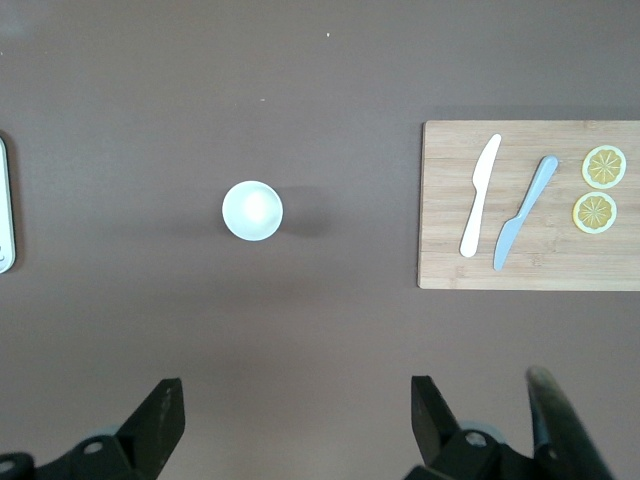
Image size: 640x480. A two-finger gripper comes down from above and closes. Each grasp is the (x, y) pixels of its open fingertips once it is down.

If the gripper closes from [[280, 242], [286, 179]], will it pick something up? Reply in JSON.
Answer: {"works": false, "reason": "slips"}

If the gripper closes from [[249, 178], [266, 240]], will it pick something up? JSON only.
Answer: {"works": true}

